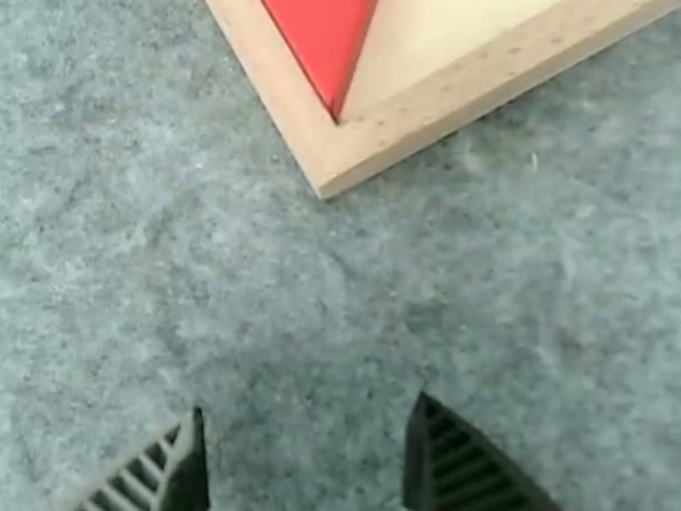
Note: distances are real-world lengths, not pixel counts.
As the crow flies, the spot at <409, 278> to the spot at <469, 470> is 4 cm.
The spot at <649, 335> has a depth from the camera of 13 cm.
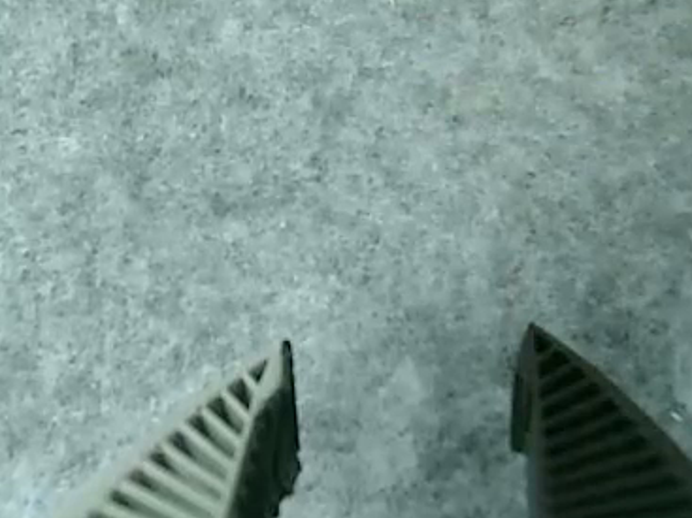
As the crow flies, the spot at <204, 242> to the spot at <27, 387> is 4 cm.
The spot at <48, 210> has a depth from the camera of 16 cm.
